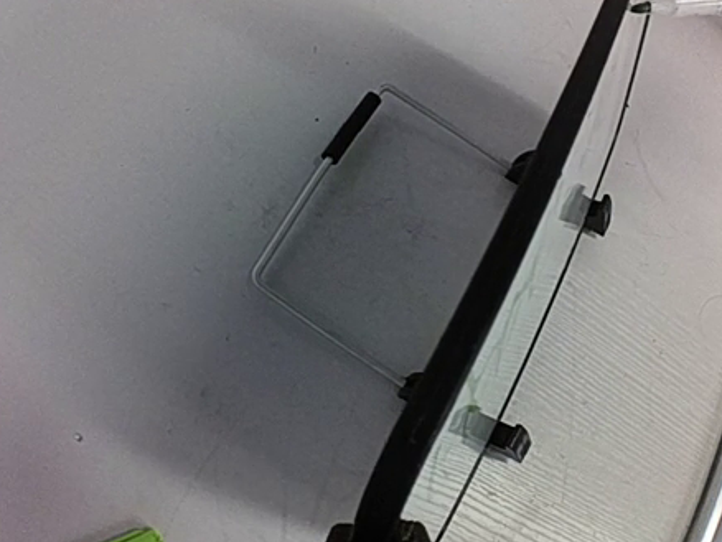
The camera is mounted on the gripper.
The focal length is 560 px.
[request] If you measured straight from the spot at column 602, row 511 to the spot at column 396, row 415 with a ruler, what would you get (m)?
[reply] 0.136 m
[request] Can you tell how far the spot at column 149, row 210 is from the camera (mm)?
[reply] 303 mm
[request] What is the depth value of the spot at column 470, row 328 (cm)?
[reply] 7.9 cm
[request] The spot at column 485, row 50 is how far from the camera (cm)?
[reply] 38.7 cm
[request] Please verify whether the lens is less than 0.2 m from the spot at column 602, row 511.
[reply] Nope
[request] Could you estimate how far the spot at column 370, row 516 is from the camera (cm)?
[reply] 7.1 cm
